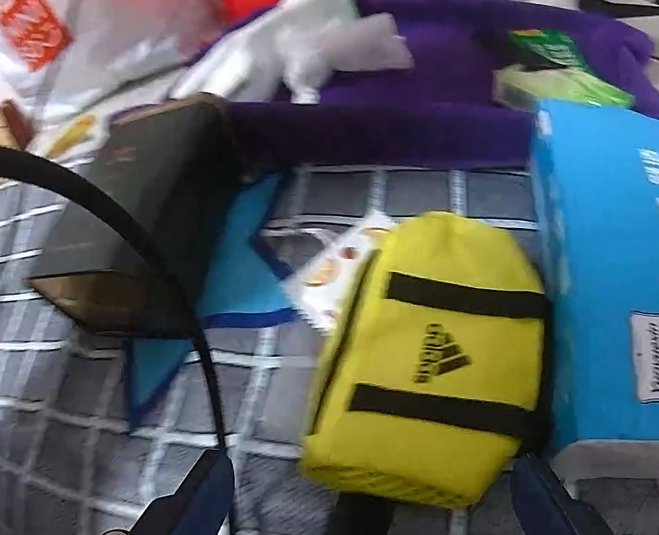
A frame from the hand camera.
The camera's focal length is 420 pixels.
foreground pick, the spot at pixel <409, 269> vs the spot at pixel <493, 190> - the spot at pixel <409, 269>
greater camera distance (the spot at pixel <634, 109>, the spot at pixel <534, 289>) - the spot at pixel <634, 109>
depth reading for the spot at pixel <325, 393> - 13.7 centimeters
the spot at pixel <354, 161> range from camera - 23.7 centimeters
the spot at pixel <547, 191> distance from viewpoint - 15.3 centimeters
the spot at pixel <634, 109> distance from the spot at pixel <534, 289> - 16.9 centimeters
